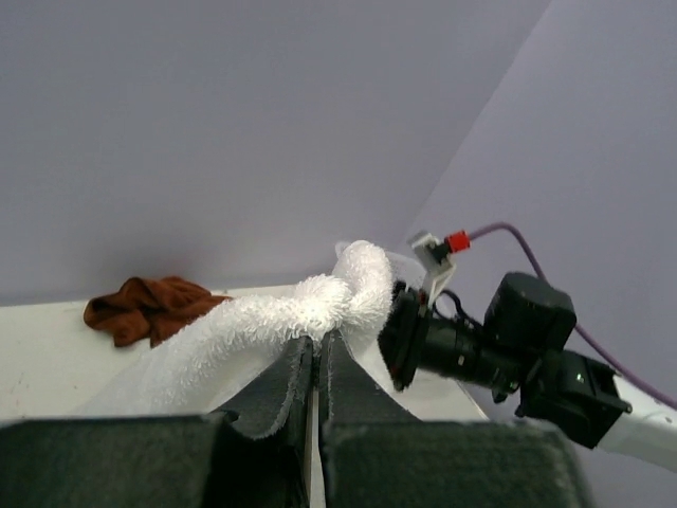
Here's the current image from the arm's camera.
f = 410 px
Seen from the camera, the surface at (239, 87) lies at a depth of 600 millimetres.
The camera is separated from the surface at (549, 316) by 356 millimetres.
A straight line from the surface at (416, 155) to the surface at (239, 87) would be 445 millimetres long.
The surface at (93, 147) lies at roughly 550 millimetres from the camera.
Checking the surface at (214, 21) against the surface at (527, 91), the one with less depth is the surface at (214, 21).
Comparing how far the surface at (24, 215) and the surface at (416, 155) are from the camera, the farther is the surface at (416, 155).
